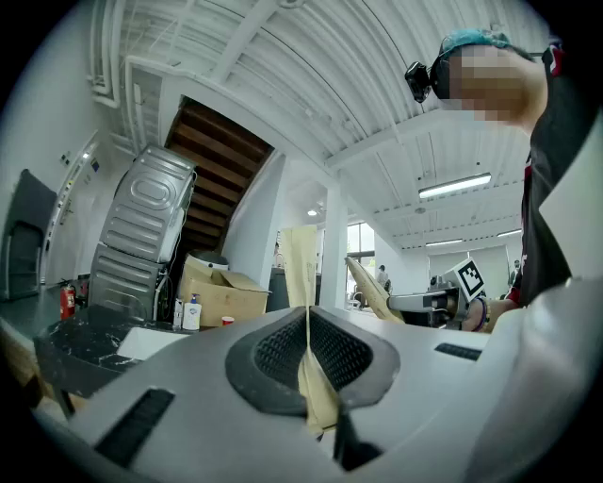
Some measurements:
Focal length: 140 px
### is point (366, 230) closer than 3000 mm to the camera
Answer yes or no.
No.

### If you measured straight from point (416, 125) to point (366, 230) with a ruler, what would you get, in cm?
Estimated: 565.6 cm.

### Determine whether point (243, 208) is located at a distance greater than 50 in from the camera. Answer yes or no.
Yes.

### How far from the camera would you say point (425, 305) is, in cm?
I'd estimate 18.6 cm.

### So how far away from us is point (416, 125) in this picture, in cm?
It's 100.1 cm away.

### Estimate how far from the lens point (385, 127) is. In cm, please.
Somewhere near 124.9 cm.

